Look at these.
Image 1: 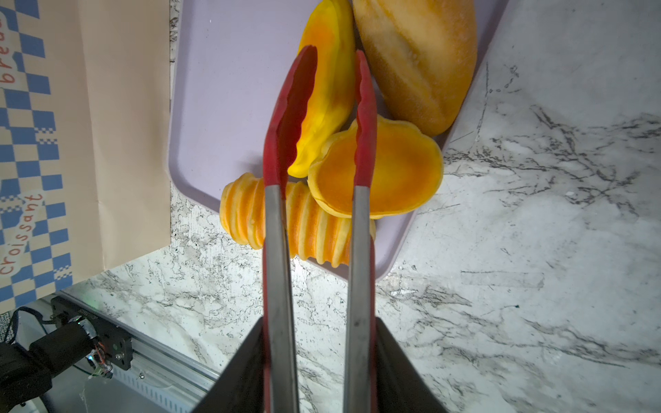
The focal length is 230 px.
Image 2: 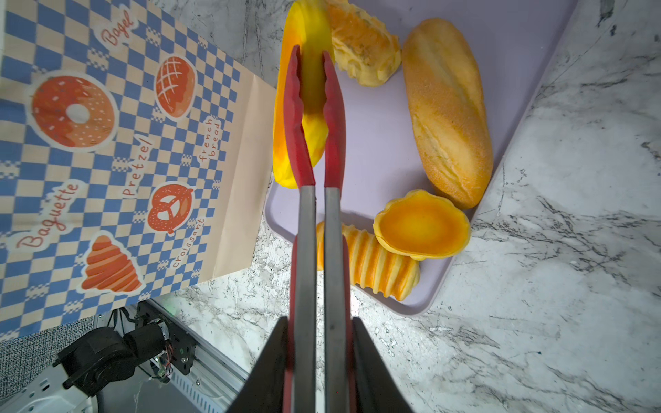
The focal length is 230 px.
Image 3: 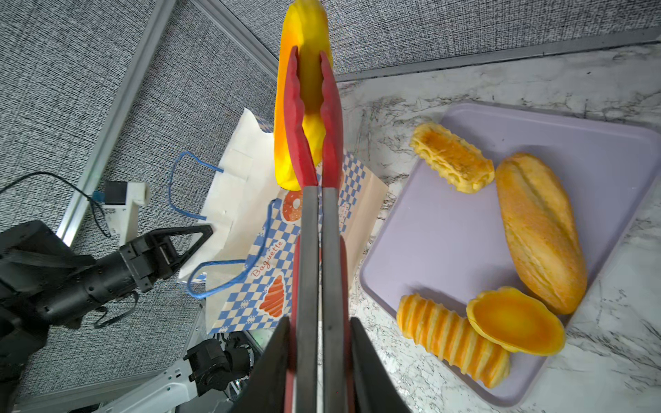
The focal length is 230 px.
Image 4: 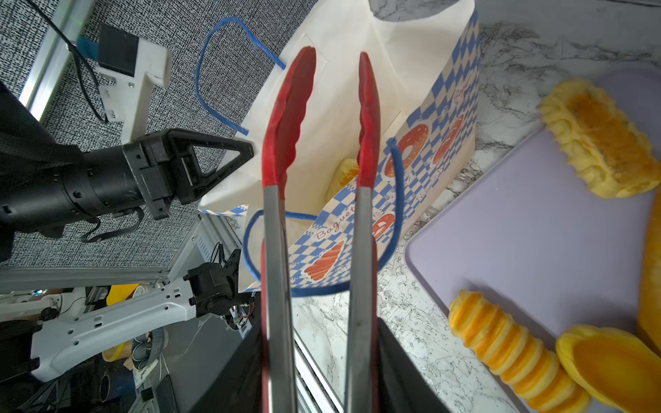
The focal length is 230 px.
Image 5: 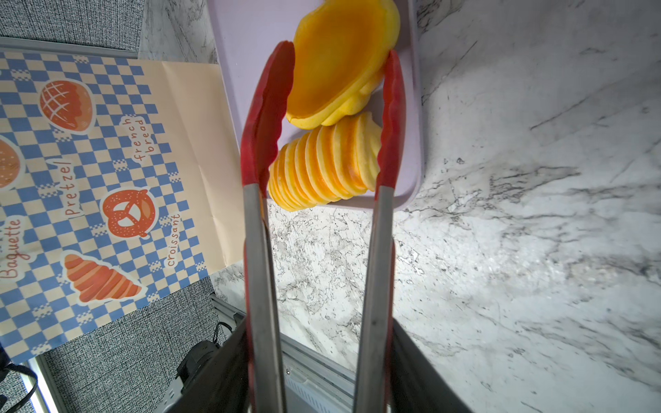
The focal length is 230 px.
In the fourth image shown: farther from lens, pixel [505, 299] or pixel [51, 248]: pixel [51, 248]
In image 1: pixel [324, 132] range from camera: 17.0 cm
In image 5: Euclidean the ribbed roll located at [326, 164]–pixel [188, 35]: 40.0 cm
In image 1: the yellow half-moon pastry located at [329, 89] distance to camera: 15.9 cm
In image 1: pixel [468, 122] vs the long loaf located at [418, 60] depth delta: 3.7 cm
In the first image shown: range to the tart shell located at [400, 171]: 15.5 cm
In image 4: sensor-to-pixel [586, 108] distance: 27.6 cm
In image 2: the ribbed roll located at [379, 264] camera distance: 26.2 cm
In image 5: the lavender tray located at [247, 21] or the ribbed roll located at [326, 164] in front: the ribbed roll
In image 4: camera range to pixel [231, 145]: 24.7 cm
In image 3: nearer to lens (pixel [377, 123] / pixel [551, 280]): pixel [551, 280]
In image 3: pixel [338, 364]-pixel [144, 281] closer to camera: pixel [338, 364]
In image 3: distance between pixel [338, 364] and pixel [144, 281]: 33.8 cm
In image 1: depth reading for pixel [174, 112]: 25.4 cm
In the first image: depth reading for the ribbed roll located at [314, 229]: 18.9 cm
